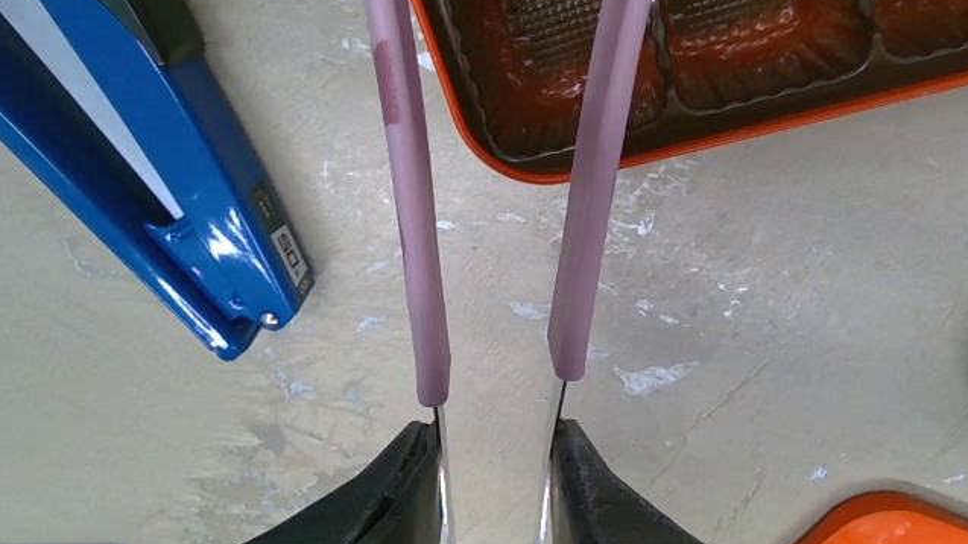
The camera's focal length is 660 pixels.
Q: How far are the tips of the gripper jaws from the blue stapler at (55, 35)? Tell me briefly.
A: 159mm.
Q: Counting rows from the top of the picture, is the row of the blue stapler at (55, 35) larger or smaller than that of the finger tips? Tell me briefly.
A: The row number is smaller for the blue stapler at (55, 35).
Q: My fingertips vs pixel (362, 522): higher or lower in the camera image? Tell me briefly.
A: The fingertips are higher in the camera image.
